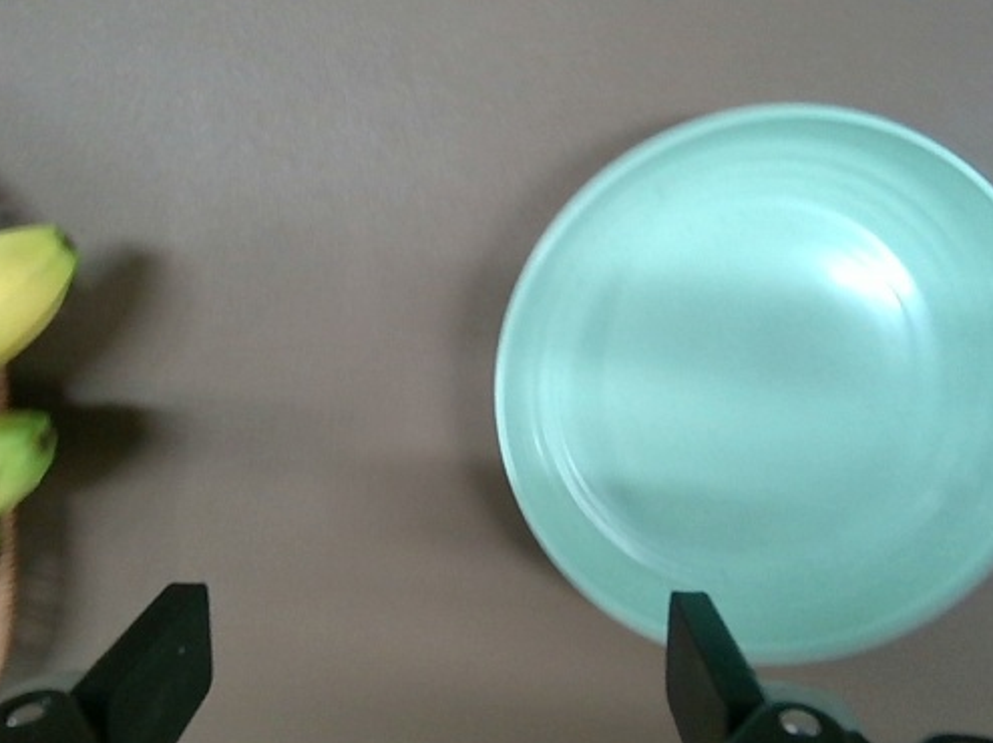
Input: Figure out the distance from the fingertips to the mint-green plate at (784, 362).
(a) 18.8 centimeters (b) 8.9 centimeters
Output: (a) 18.8 centimeters
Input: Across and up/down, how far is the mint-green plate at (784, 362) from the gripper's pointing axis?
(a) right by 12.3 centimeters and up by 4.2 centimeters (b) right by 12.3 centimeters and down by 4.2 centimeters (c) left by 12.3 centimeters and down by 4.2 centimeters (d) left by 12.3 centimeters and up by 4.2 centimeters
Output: (a) right by 12.3 centimeters and up by 4.2 centimeters
